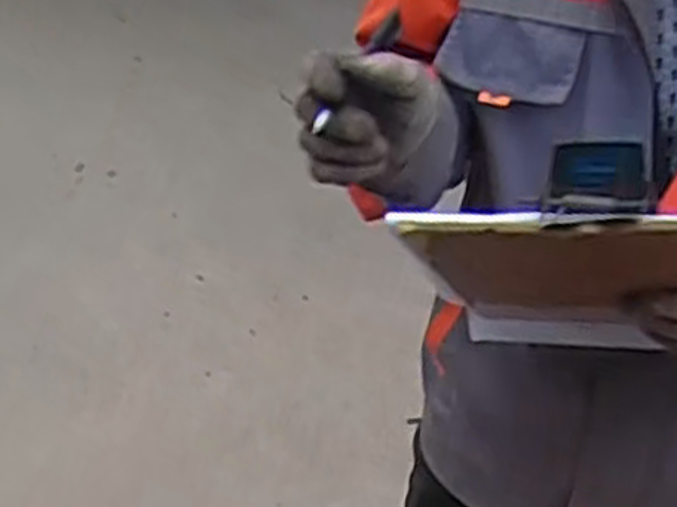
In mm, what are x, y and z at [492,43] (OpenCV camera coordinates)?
(115, -157, 743)

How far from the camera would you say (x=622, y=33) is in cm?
67.3

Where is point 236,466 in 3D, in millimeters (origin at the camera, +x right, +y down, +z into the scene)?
(-207, 434, 2028)

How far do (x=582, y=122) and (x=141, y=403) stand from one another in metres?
1.615

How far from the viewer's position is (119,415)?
2.142m

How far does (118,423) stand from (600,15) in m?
1.663

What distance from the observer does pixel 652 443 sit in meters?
0.777

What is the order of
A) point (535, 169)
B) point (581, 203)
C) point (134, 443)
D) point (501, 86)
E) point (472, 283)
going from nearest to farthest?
point (581, 203)
point (472, 283)
point (501, 86)
point (535, 169)
point (134, 443)

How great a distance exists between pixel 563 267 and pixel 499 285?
6.4 cm

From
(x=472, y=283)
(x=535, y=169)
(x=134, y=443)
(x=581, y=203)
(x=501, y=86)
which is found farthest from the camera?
(x=134, y=443)

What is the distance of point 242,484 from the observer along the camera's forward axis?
198.2 cm

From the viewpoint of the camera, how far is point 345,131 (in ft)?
2.054

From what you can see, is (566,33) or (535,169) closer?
(566,33)

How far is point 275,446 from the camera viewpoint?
2077mm

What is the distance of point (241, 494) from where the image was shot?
195.7cm

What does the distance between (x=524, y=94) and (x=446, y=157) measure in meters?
0.075

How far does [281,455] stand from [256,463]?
0.054 meters

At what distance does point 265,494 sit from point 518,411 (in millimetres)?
1237

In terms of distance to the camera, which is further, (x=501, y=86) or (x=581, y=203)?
(x=501, y=86)

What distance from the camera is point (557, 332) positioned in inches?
30.25

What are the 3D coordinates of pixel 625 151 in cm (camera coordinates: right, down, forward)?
(13.9, -4.9, 48.1)

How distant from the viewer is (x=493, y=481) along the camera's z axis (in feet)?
2.901
